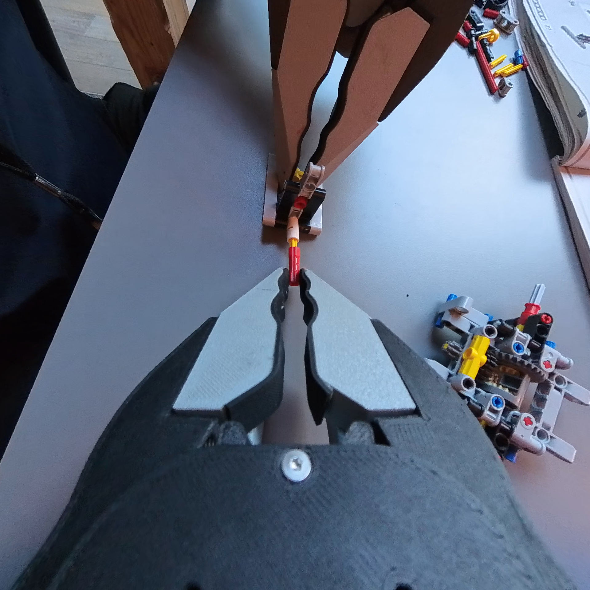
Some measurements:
Operator: What is the true 3D distance from the spot at (544, 196) to the spot at (449, 374)?
Robot: about 17.8 cm
Operator: Along the camera's optical axis, how much farther is the spot at (165, 84) than the spot at (449, 374)?
Robot: about 6.3 cm
Operator: Depth of the spot at (563, 245) from the viewer?
Robot: about 18.5 cm
Operator: What is the depth value of the spot at (480, 352)?
Robot: about 13.2 cm
Operator: Does the spot at (586, 194) sit beyond the 9.1 cm mark from the camera? (Y/N)
Robot: Y
Operator: please estimate depth for the spot at (544, 196)
Robot: about 19.8 cm
Operator: How far from the spot at (563, 245) is the spot at (586, 194)?
Robot: about 5.1 cm
